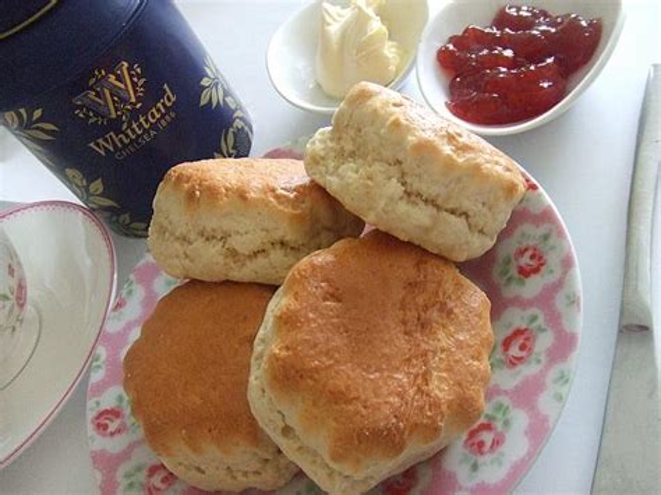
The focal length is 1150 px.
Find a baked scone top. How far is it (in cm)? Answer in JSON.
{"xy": [377, 349], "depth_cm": 31.8}
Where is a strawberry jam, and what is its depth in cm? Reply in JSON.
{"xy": [516, 63], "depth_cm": 41.1}
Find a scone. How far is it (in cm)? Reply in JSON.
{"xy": [414, 172], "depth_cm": 32.7}
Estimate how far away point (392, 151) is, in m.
0.329
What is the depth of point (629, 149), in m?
0.397
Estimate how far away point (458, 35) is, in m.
0.431
